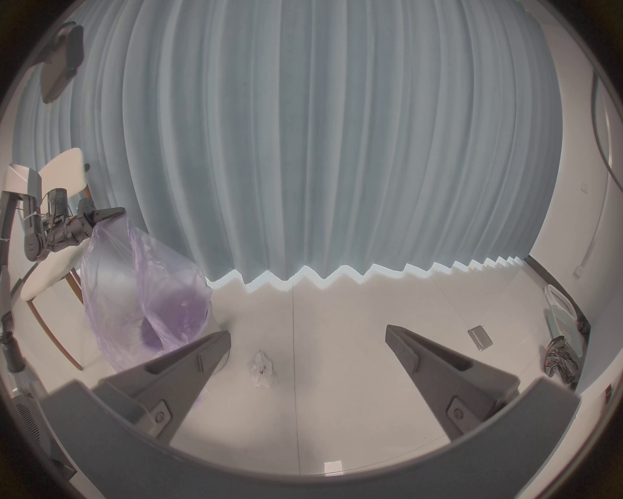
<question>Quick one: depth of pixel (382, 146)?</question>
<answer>About 493 mm</answer>
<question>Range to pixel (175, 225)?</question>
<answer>About 648 mm</answer>
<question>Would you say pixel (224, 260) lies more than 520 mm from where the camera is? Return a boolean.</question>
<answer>True</answer>
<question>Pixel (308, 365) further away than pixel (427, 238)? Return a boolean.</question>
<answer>False</answer>
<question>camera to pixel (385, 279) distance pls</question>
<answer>About 773 mm</answer>
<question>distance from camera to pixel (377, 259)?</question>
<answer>About 800 mm</answer>
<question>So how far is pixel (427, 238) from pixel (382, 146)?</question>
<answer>About 488 mm</answer>
